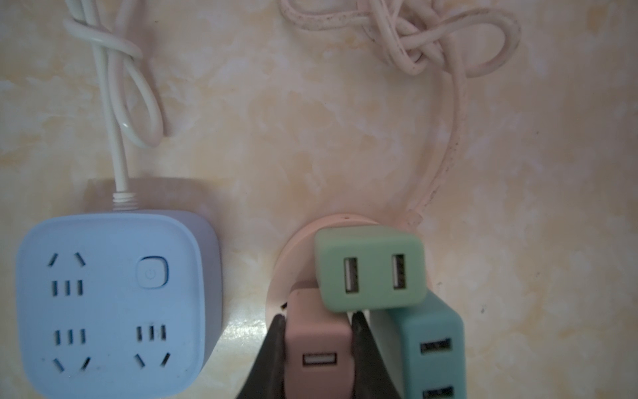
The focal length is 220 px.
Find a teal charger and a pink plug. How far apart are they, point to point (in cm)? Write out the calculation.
Teal charger: at (419, 337), depth ≈ 8.4 cm
Pink plug: at (320, 360), depth ≈ 7.8 cm
Gap across the image ≈ 3.8 cm
Depth gap = 8.4 − 7.8 = 0.6 cm
Straight-line distance = √(gap across the image² + depth gap²) = √(3.8² + 0.6²) = 3.8 cm
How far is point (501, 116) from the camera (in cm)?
15.9
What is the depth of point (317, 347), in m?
0.077
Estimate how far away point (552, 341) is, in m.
0.169
